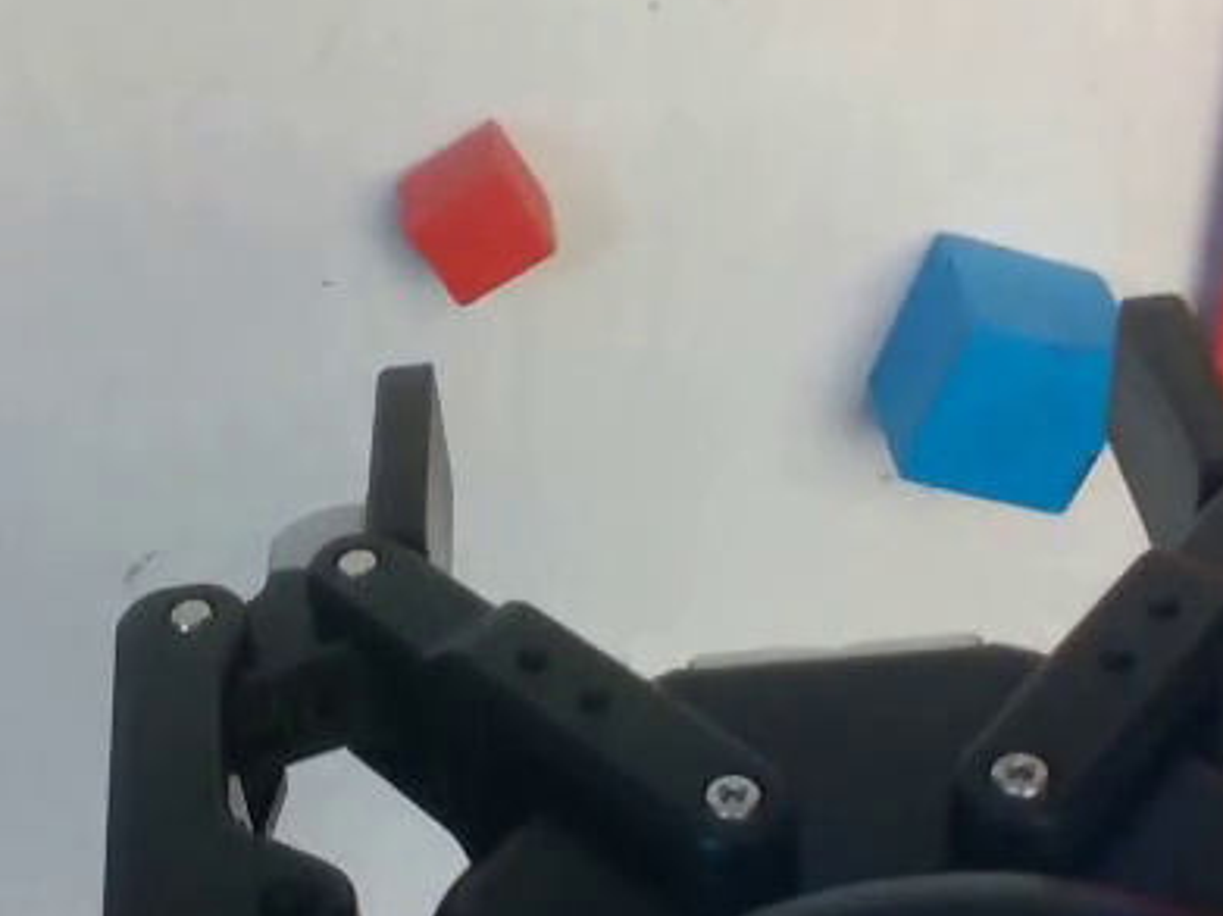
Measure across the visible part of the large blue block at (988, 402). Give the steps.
Physical span: about 6.8 cm
Edge pixels: (968, 496), (1022, 252)
Span in pixels = sqrt((1022 - 968)^2 + (496 - 252)^2) = 250 px
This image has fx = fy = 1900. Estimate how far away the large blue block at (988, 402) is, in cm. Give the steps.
Distance = focal length * physical span / span in pixels = 1900 * 6.8 / 250 = 51.7 cm
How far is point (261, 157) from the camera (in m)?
0.497
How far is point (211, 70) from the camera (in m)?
0.482
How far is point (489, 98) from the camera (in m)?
0.487
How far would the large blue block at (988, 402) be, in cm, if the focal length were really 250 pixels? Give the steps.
Distance = focal length * physical span / span in pixels = 250 * 6.8 / 250 = 6.8 cm
